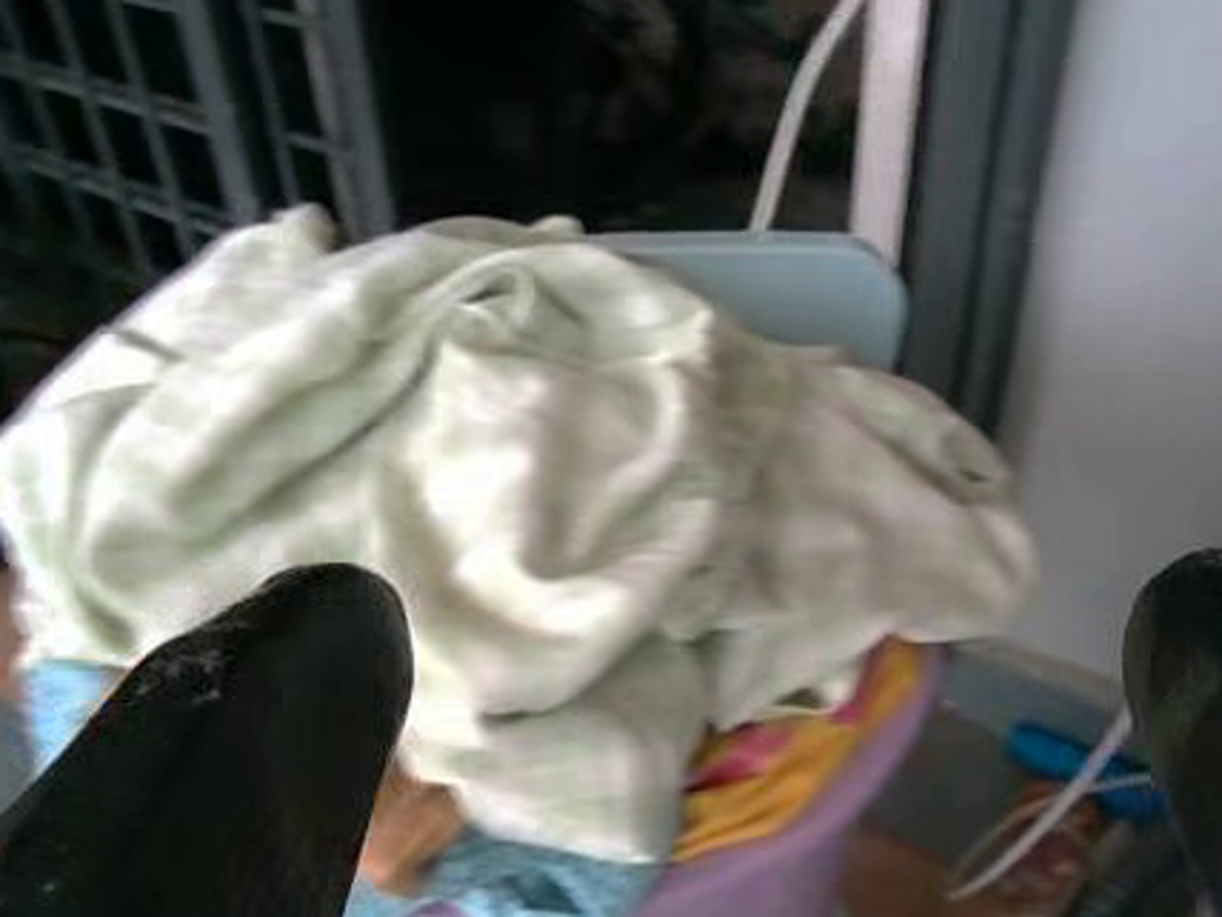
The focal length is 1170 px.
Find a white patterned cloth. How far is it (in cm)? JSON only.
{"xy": [646, 521], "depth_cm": 33.0}
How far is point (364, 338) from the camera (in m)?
0.36
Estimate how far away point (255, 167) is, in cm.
128.0
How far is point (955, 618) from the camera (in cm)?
41.6
